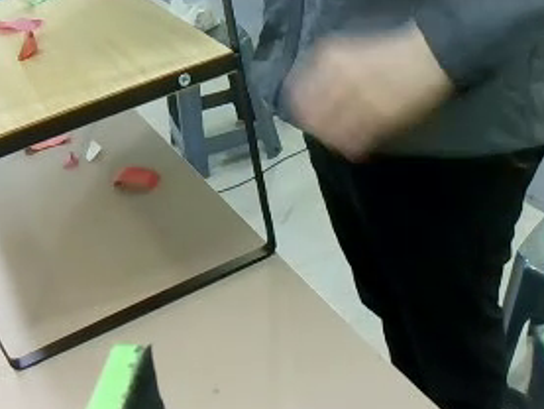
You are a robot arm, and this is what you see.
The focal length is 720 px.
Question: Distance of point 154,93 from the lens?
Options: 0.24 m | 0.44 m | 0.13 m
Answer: 0.44 m

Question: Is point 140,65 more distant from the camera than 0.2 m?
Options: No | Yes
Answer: Yes

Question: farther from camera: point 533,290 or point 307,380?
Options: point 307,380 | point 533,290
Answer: point 533,290

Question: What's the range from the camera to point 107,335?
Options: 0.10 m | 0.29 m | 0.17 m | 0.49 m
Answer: 0.49 m

